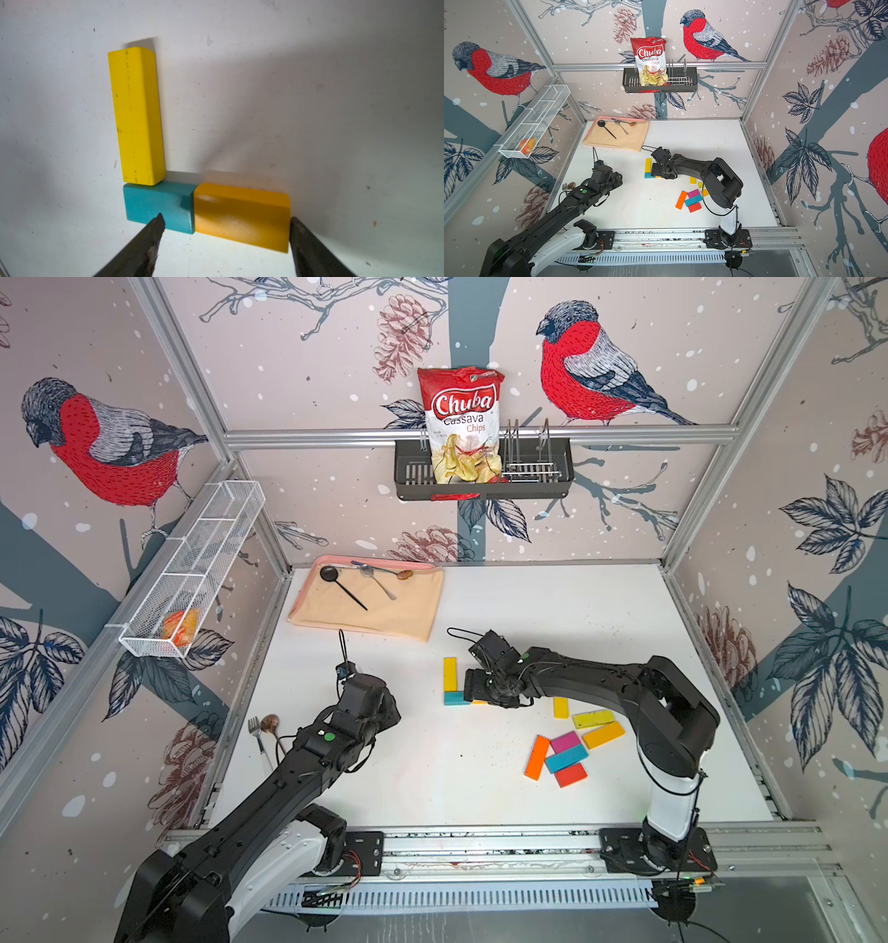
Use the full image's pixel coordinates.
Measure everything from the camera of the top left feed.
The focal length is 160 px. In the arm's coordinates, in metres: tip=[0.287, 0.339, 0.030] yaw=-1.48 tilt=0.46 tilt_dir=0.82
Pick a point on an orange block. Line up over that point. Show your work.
Orange block: pixel (241, 211)
Where the gripper would land: (224, 221)
Error right in the image ≈ 0.012 m
Error up in the image ≈ 0.008 m
Image right, in the arm's axes = (cos(yaw), sin(yaw)) = (cos(-1.48), sin(-1.48)) = (0.091, -0.996)
Image up, in the arm's axes = (-sin(yaw), cos(yaw)) = (0.996, 0.091)
Move = error right × image right + error up × image up = 0.012 × (0.091, -0.996) + 0.008 × (0.996, 0.091) = (0.009, -0.011) m
Target = tip + move = (0.287, 0.339) + (0.009, -0.011) = (0.296, 0.328) m
Distance to move = √(0.009² + (-0.011)²) = 0.014 m
Lined up before moving (within 0.02 m)? 0.014 < 0.02, so yes
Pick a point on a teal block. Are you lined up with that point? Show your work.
Teal block: pixel (156, 204)
Where the gripper would land: (224, 221)
Error right in the image ≈ -0.051 m
Error up in the image ≈ 0.002 m
Image right, in the arm's axes = (cos(yaw), sin(yaw)) = (cos(-1.48), sin(-1.48)) = (0.091, -0.996)
Image up, in the arm's axes = (-sin(yaw), cos(yaw)) = (0.996, 0.091)
Move = error right × image right + error up × image up = -0.051 × (0.091, -0.996) + 0.002 × (0.996, 0.091) = (-0.003, 0.051) m
Target = tip + move = (0.287, 0.339) + (-0.003, 0.051) = (0.284, 0.390) m
Distance to move = √((-0.003)² + 0.051²) = 0.051 m
Lined up (within 0.02 m)? 0.051 ≥ 0.02, so no
